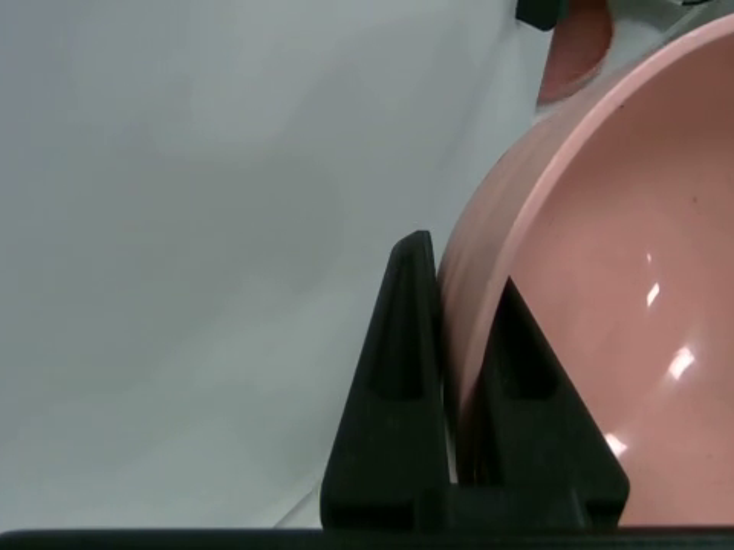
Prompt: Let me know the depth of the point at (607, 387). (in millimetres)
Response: Roughly 153 millimetres.

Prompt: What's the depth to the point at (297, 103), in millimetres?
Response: Roughly 188 millimetres.

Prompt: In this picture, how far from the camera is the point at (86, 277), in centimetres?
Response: Roughly 17.2 centimetres.

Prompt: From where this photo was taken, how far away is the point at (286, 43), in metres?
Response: Roughly 0.169 metres.

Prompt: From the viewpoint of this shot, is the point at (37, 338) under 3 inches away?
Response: No.

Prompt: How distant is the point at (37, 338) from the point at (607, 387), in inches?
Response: Roughly 7.3 inches.

